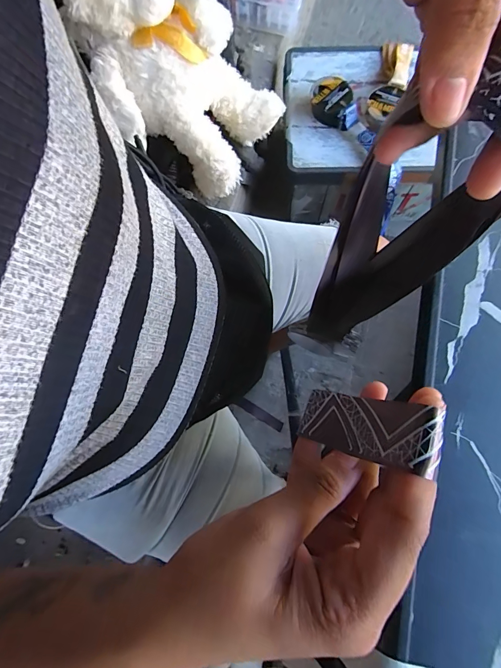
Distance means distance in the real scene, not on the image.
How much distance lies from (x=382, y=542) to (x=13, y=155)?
194 mm

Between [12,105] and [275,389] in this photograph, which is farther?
[275,389]

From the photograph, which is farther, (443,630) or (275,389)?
(275,389)

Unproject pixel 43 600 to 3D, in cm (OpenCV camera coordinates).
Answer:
(-11.8, 15.1, 20.0)

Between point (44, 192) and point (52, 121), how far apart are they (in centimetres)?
2.8

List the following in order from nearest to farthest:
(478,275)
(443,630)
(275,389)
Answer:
(443,630) → (478,275) → (275,389)

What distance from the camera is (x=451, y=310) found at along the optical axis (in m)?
0.246

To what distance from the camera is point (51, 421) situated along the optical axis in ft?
0.570

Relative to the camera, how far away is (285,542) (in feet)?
0.455

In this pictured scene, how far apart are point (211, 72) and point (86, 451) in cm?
54.6

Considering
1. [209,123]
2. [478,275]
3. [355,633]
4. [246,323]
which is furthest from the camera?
[209,123]

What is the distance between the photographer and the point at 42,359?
15.8 centimetres

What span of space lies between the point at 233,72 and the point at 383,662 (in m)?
0.700

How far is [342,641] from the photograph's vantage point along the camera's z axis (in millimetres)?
121

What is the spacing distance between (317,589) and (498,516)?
0.151 meters

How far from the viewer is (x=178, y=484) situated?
15.98 inches

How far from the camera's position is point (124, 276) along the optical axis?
0.688 feet

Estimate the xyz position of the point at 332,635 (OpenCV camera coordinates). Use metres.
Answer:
(0.028, 0.104, 0.122)

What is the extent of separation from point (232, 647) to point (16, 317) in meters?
0.152

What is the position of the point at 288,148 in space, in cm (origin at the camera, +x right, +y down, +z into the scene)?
(6.9, -33.7, 64.0)

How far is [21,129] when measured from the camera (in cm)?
12.9

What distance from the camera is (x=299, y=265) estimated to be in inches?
20.30

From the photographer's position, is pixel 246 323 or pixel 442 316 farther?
pixel 246 323
